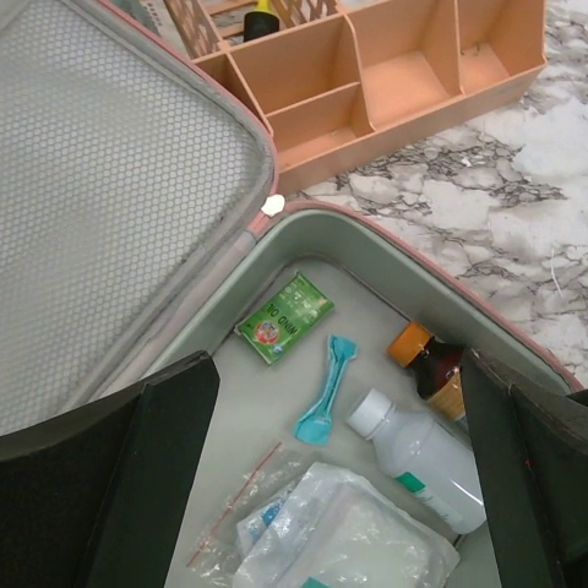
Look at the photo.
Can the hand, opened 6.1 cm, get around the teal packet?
yes

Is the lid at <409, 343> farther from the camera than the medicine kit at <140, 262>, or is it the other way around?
the lid

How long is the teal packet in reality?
around 5.5 cm

